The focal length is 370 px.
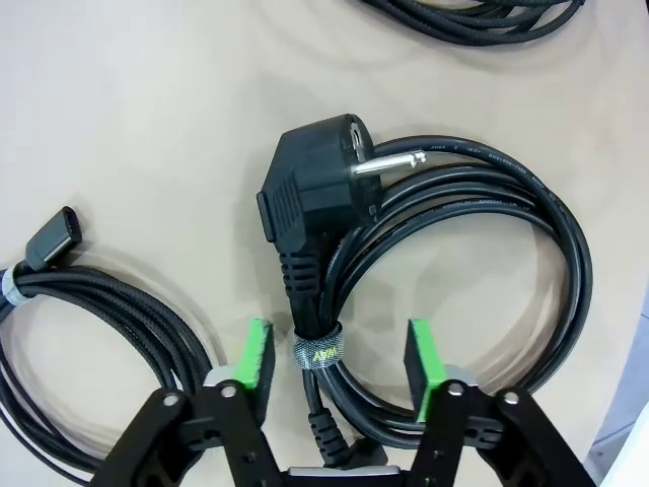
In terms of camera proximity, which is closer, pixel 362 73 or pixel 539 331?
pixel 362 73

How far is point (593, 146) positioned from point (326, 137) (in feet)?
0.461

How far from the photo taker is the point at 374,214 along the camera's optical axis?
0.393 feet

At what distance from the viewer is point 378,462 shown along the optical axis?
16.8 cm

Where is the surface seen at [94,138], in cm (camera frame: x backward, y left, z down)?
(-12.9, 9.8, -4.8)

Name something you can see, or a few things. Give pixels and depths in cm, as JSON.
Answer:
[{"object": "plug", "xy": [308, 194], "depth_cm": 11.1}]

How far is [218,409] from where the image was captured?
3.67 inches

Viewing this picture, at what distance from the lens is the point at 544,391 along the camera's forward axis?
0.613 feet

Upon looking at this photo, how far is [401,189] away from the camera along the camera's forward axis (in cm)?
14.1

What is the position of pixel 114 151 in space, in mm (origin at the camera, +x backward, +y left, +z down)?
(-132, 88, -42)

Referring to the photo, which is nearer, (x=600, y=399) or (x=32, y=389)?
(x=32, y=389)

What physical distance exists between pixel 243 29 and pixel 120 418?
0.680 feet

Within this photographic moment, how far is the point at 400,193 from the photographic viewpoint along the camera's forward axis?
14.2 cm

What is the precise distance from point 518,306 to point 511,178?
2.64 inches

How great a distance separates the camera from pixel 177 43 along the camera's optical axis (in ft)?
0.397

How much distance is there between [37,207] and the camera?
0.135m

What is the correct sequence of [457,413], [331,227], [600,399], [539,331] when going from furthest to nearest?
[600,399] → [539,331] → [331,227] → [457,413]

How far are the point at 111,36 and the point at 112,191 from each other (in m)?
0.068
